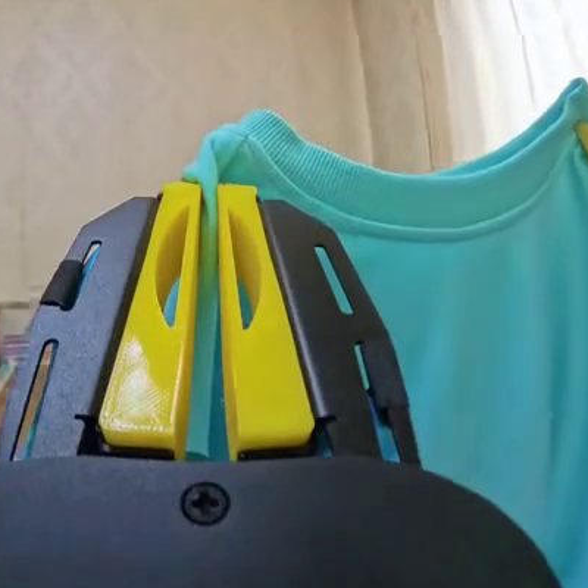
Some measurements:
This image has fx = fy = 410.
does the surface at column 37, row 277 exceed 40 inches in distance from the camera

yes

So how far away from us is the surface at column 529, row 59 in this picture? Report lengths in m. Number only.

2.018

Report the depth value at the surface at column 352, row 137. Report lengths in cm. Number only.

328.7

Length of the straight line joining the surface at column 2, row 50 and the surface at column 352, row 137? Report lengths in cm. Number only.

281.1

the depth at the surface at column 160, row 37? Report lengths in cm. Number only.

247.0

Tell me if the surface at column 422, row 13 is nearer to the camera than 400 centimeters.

yes

